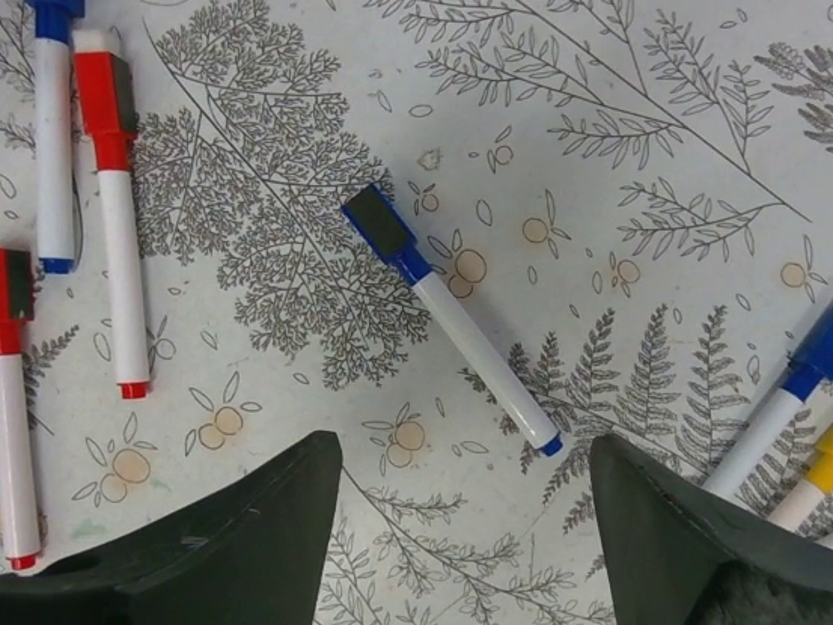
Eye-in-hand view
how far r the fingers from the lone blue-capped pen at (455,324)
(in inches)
2.7
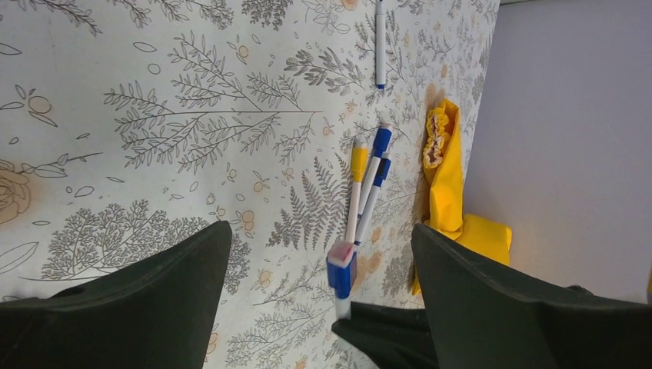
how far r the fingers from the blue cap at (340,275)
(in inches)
1.2
